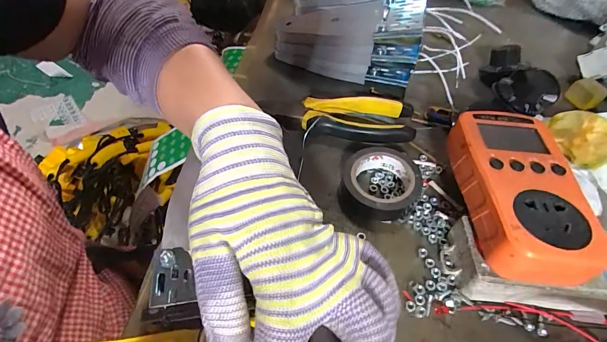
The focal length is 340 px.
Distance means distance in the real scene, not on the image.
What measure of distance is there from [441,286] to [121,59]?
292mm

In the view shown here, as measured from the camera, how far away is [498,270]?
0.216 metres

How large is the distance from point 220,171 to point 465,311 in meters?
0.189

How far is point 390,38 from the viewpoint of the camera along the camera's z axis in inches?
13.08

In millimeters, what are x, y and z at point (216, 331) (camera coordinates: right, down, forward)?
(-40, 74, 156)

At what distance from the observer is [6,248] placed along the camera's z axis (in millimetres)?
172

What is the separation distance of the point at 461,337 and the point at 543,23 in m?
0.504

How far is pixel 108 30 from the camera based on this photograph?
0.254 m

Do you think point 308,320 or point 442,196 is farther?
point 442,196

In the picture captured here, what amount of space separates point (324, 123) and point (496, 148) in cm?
14.3

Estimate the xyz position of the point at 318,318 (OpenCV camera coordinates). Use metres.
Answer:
(0.007, 0.070, 0.162)

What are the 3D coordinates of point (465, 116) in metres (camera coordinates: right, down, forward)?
(0.127, -0.042, 0.275)

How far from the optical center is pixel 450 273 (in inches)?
9.96

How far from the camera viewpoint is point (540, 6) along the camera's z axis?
51.8cm

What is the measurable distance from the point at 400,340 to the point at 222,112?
0.184 m

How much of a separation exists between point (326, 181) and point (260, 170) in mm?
119

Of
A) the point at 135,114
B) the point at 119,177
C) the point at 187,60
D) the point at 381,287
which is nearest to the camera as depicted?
the point at 381,287

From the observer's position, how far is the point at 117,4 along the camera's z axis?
0.256 m

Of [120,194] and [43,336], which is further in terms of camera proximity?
[120,194]

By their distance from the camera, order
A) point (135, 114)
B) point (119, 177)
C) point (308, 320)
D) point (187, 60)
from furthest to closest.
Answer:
point (135, 114), point (119, 177), point (187, 60), point (308, 320)

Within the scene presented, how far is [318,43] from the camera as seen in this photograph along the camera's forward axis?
36.3 cm

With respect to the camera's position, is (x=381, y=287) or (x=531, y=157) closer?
(x=381, y=287)

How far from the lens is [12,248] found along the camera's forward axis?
0.176 meters
